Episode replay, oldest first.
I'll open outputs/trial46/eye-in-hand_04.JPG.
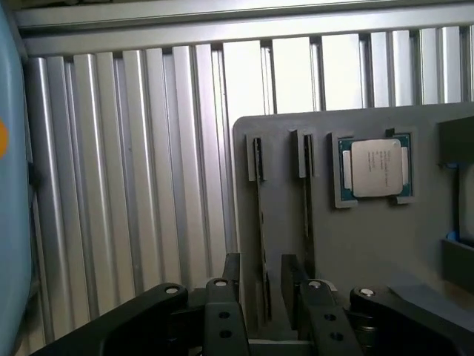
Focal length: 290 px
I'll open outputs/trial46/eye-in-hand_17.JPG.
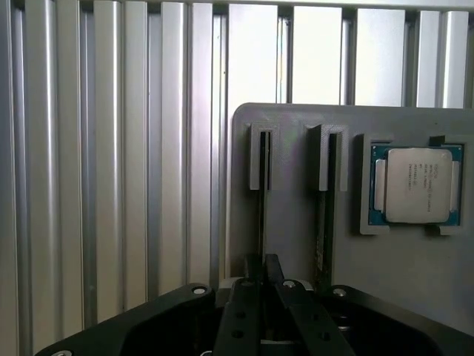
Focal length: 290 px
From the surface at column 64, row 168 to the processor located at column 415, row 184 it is 21 cm.
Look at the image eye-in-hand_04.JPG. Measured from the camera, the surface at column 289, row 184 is 23 cm away.
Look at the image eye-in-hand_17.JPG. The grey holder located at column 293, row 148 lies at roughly 17 cm from the camera.
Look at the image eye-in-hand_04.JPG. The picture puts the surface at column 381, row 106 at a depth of 23 cm.
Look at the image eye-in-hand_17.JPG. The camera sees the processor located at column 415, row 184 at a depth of 16 cm.
